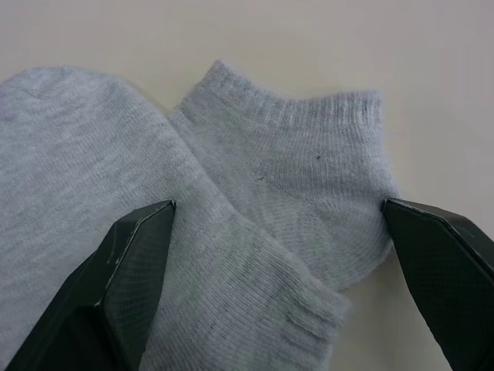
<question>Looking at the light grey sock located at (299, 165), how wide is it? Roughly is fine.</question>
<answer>approx. 57 mm</answer>
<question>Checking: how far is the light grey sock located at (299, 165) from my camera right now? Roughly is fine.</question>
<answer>approx. 99 mm</answer>
